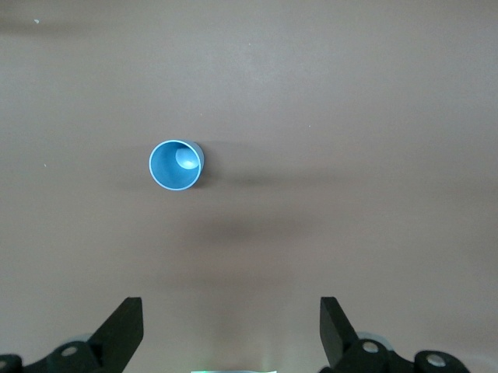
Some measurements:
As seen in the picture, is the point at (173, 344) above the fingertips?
Nope
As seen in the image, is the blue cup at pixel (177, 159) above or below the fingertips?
Above
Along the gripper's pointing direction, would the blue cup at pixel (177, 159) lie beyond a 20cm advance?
Yep
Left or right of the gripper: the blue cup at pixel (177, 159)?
Left
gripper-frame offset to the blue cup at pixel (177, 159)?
12.7cm left, then 8.3cm up, then 39.6cm forward
